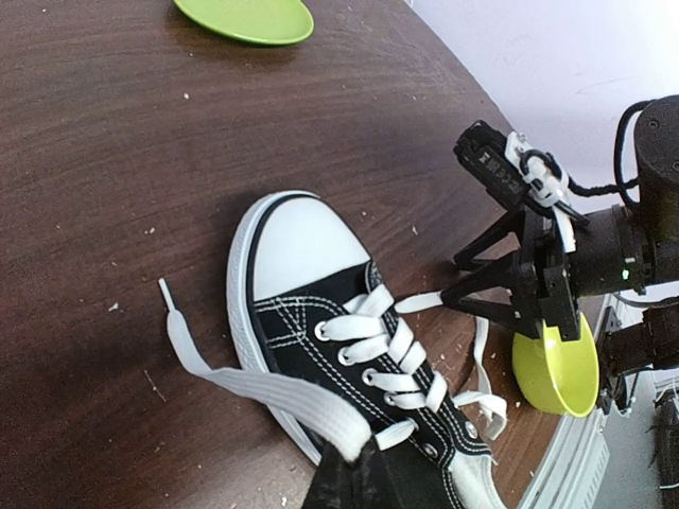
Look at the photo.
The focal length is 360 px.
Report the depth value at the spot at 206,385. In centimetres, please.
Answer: around 16.2 cm
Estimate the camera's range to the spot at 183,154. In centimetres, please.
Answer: around 20.3 cm
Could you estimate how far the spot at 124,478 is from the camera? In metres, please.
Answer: around 0.122 m
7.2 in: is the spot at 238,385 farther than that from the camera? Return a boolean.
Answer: false
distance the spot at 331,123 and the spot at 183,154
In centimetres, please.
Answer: around 13.4 cm
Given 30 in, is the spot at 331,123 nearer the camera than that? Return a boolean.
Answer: true
